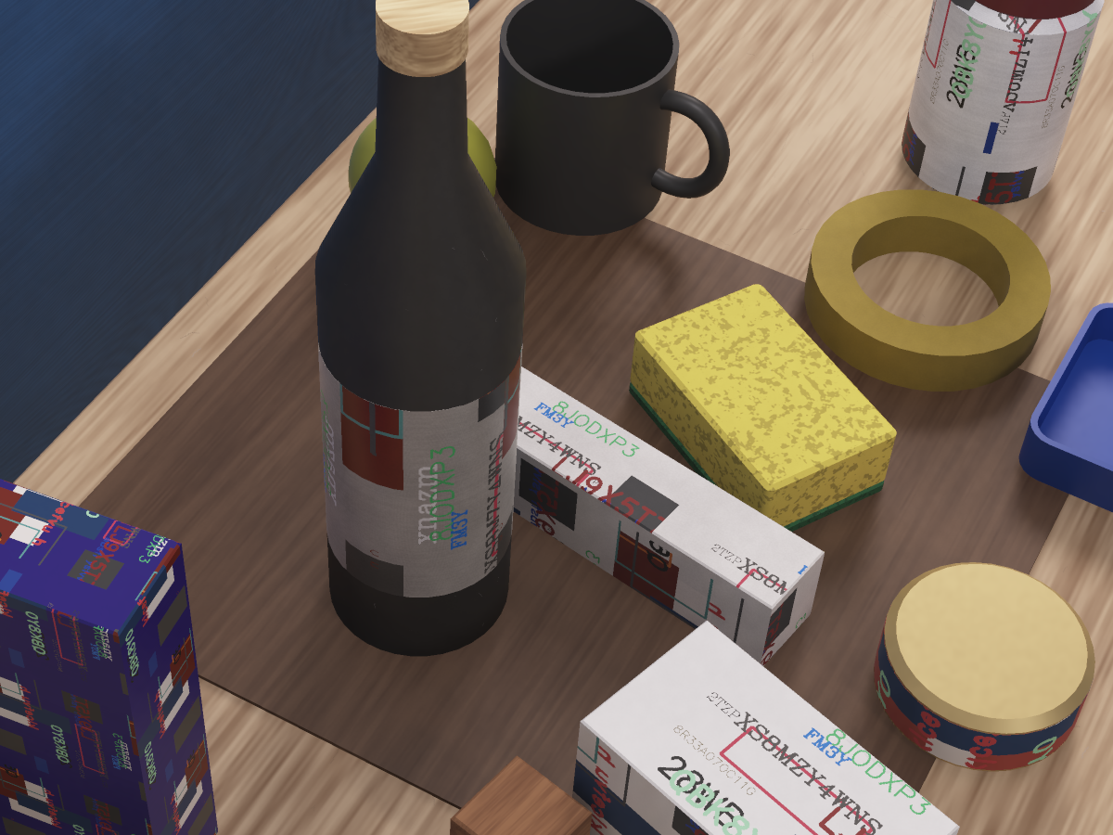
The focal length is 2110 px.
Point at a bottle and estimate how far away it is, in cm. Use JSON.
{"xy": [420, 358], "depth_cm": 74.2}
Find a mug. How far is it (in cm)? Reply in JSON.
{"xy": [593, 136], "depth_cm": 100.2}
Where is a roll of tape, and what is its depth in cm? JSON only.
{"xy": [914, 342], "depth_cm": 97.7}
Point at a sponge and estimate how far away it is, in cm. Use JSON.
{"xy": [761, 408], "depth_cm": 92.3}
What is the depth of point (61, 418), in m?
1.46
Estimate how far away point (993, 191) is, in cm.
106.8
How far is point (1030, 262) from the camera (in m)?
1.02
